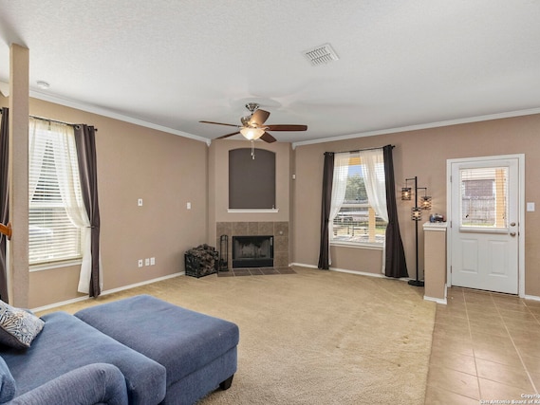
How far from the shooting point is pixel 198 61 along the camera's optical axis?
2719 millimetres

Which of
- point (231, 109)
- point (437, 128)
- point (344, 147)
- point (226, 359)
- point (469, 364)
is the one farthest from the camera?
point (344, 147)

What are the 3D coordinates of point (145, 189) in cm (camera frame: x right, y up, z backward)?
(-202, 22, -468)

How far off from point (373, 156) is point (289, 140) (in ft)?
5.47

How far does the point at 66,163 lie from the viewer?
3.70 metres

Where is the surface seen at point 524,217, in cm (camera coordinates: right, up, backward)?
(359, -21, -433)

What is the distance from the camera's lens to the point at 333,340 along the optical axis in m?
2.90

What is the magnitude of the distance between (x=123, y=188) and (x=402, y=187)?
4604 mm

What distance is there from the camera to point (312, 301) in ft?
13.2

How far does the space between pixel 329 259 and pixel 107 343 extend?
4719 mm

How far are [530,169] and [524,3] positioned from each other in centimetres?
310

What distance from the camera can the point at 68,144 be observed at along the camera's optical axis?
370cm

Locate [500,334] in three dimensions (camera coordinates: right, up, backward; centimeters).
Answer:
(236, -135, -312)

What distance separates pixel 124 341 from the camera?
6.10 ft

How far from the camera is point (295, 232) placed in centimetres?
635

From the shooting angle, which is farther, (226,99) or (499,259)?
(499,259)

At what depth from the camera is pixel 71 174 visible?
3.74 metres

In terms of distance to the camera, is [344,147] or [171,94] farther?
[344,147]

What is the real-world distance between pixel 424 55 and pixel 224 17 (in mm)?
1800

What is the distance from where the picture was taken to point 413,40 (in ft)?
7.97

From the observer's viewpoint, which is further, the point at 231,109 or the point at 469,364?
the point at 231,109

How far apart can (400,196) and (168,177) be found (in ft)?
13.4

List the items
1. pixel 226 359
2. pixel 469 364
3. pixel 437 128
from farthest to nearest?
pixel 437 128
pixel 469 364
pixel 226 359
